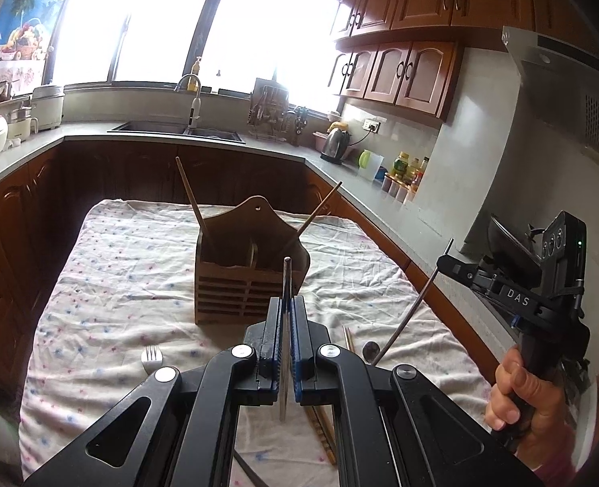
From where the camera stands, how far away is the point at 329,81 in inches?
65.15

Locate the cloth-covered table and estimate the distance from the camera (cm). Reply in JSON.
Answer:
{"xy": [135, 266], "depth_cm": 37.8}

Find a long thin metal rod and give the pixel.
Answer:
[412, 311]

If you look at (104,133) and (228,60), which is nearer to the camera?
(104,133)

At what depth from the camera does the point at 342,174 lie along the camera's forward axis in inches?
50.98

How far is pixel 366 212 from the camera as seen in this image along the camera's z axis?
900 millimetres

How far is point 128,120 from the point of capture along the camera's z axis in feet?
4.194

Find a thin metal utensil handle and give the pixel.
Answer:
[286,339]

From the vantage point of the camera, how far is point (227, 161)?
4.058 feet

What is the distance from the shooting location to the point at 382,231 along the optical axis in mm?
819

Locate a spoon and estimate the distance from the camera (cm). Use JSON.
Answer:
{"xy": [370, 351], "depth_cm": 37.6}

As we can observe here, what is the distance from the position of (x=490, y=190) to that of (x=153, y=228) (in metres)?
1.083

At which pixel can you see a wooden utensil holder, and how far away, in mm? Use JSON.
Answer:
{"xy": [251, 274], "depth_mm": 308}

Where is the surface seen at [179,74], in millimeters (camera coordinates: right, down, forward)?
(-897, -1300, 1405)

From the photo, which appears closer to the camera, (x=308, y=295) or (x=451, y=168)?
(x=308, y=295)

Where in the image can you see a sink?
[175, 130]

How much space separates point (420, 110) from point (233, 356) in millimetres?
1232

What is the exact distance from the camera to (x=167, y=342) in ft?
0.944

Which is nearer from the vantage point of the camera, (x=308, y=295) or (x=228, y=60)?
(x=308, y=295)

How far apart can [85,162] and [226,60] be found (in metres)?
1.277

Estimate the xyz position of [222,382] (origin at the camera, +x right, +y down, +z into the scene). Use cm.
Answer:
(-2.1, 4.0, 6.1)

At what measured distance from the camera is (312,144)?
1818 mm

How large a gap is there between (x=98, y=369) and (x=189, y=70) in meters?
1.981
